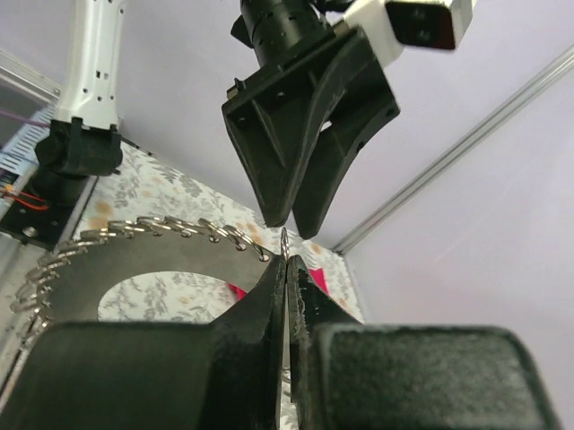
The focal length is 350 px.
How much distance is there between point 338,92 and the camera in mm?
212

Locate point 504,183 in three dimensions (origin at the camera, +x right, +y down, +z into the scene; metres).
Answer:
(0.505, -0.085, 0.820)

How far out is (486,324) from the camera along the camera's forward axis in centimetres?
72.2

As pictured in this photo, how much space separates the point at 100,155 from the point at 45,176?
0.306 feet

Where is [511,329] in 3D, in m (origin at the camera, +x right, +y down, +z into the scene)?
(0.436, 0.217, 0.684)

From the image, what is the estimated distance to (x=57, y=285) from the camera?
0.149 meters

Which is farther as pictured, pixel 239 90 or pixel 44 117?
pixel 44 117

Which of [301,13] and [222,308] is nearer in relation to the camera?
[301,13]

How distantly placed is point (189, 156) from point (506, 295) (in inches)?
30.39

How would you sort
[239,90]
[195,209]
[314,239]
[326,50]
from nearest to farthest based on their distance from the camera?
[326,50] < [239,90] < [195,209] < [314,239]

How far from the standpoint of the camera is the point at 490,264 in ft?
2.517

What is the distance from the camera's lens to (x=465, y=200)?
88.4cm

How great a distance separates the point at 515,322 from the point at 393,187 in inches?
18.52

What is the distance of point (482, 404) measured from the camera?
0.098 feet

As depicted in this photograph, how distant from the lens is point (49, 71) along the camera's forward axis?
2.269ft

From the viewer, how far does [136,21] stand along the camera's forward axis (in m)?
0.656

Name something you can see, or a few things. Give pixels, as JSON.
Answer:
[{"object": "keyring", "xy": [179, 256]}]

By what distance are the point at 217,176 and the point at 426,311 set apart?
2.022 feet
